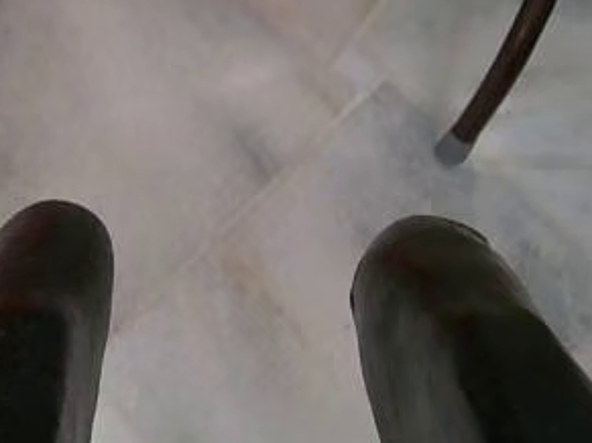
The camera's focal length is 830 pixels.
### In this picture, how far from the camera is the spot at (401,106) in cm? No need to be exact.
74 centimetres

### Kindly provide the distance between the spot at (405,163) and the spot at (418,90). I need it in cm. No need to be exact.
7 centimetres

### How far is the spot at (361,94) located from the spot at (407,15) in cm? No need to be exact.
9 centimetres

